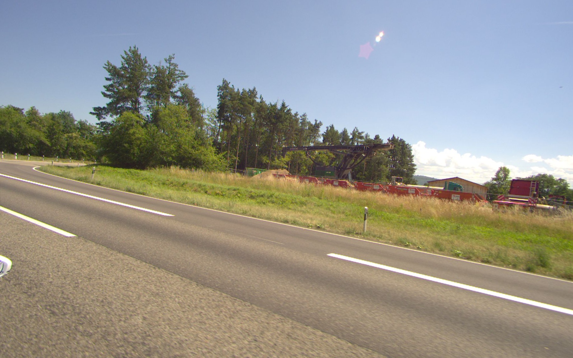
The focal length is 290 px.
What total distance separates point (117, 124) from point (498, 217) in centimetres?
4481

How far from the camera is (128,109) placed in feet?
146

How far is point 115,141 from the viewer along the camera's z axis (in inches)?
1653

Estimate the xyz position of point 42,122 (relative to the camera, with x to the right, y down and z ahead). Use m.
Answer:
(-57.10, -14.49, 68.60)

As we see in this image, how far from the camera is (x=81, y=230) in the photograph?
254 inches

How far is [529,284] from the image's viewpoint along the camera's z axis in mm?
6661

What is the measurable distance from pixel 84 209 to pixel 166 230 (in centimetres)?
368

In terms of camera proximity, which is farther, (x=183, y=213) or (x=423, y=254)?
(x=183, y=213)

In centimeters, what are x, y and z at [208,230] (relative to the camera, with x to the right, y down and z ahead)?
(-223, 119, 829)

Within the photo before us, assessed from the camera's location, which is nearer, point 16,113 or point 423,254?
point 423,254

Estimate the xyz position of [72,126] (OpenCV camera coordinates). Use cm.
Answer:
(-5471, -1488, 7476)

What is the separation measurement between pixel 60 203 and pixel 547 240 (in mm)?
19630

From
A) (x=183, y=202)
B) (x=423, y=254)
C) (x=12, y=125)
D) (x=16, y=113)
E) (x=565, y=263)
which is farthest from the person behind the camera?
(x=16, y=113)

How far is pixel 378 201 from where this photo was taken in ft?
66.4

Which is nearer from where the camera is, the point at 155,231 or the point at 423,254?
the point at 155,231

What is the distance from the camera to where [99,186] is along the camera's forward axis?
19.6m

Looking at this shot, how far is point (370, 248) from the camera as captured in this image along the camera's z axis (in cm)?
874

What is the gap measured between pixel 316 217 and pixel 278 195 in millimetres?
6021

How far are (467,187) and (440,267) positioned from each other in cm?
6105

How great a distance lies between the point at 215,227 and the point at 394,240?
254 inches

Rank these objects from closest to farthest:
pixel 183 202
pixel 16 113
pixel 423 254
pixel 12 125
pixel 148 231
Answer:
1. pixel 148 231
2. pixel 423 254
3. pixel 183 202
4. pixel 12 125
5. pixel 16 113

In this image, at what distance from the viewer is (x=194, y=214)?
11.7 meters

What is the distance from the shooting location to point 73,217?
25.4 ft
